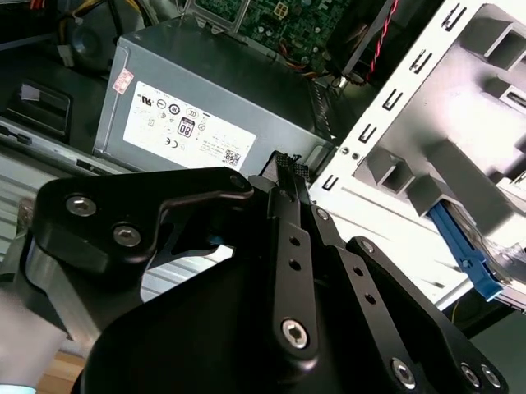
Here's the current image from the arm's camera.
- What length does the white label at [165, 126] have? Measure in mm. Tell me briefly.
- Judging from the image, the white label at [165, 126] is about 77 millimeters long.
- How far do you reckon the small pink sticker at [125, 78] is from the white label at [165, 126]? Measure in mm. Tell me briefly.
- The small pink sticker at [125, 78] and the white label at [165, 126] are 35 millimeters apart.
